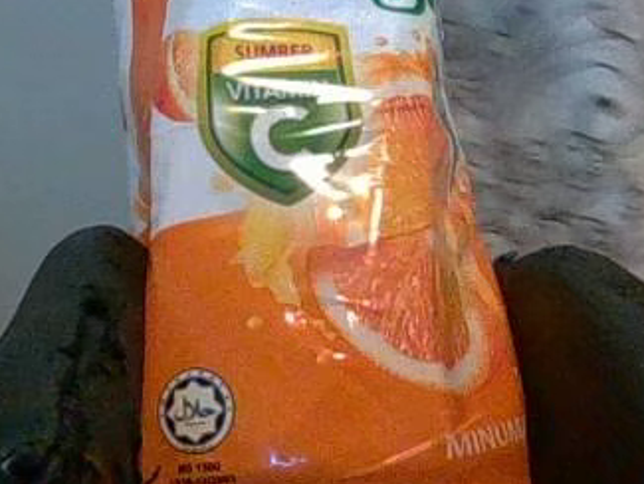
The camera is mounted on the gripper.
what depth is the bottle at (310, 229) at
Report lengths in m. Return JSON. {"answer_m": 0.082}
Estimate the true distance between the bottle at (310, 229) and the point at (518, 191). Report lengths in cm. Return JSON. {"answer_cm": 32.1}
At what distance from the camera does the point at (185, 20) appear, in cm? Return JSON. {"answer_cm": 9.0}
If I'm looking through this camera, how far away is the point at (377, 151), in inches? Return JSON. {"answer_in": 3.4}
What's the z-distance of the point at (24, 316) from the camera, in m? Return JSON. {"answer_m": 0.077}
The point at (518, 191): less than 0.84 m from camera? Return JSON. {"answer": true}
